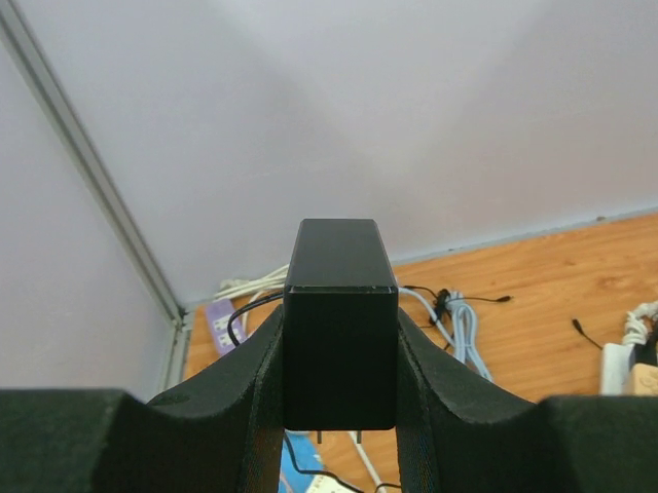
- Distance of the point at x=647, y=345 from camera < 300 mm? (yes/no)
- No
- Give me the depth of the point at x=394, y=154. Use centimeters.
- 75.8 cm
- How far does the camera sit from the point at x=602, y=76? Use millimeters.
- 711 mm
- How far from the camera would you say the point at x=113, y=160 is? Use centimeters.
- 71.2 cm
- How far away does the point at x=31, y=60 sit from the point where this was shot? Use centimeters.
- 59.3 cm
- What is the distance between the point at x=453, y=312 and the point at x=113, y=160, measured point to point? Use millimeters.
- 595 mm
